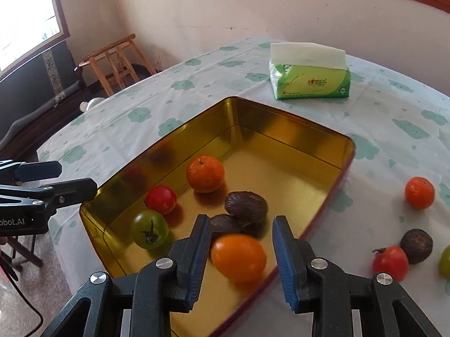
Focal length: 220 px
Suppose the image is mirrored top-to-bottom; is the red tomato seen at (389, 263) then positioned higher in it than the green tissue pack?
Yes.

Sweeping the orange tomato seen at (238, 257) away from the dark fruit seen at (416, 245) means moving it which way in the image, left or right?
Left.

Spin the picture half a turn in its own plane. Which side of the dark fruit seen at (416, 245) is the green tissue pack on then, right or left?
Right.

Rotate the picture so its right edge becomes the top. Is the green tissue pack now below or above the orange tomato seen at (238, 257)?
Above.

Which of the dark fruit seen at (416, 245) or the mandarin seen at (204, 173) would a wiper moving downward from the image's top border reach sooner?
The mandarin.

